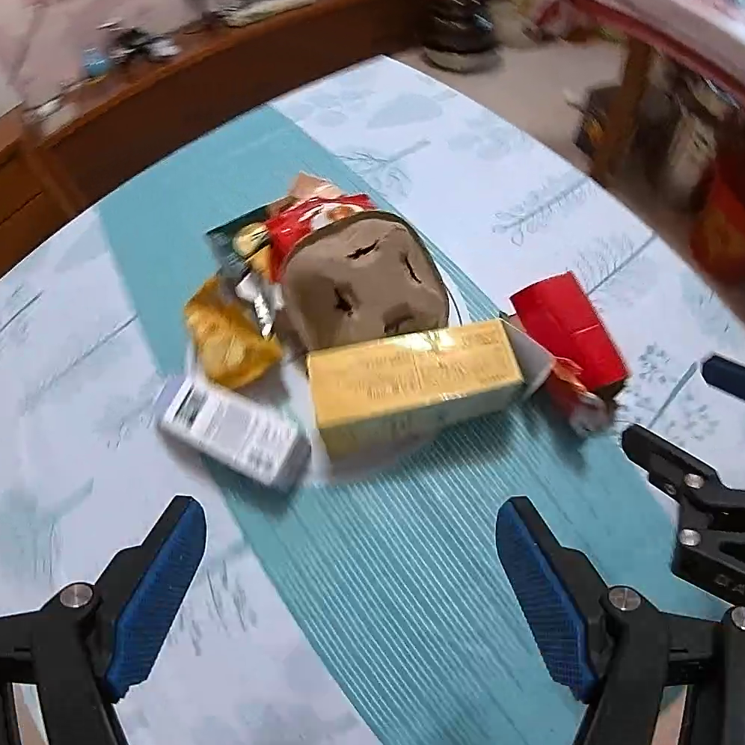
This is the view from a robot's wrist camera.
In the image, is the yellow box near (414, 383) up or down from the teal runner near (391, 551)?
=> up
Is the white box near (235, 431) narrow enough for the robot's fingers, which open to 3.3 inches?
=> yes
Tell me whether the white box near (235, 431) needs to go down or up in the image to reach the brown egg tray near (365, 277).
=> up
which direction does the yellow snack bag near (227, 342) need to be dragged to reach the yellow box near (414, 383), right or left?
=> right
If the robot picked up the brown egg tray near (365, 277), which horizontal direction would it need to carry it to reach the white box near (235, 431)?
=> left
To reach the torn red carton near (568, 339), which way would the yellow box near (414, 383) need to slide across the image, right or left?
=> right
Taking the torn red carton near (568, 339) as the starting point, is the teal runner near (391, 551) up or down in the frame?
=> down
With the torn red carton near (568, 339) as the goal, is the required motion of the teal runner near (391, 551) to the left or to the right in the image?
=> right
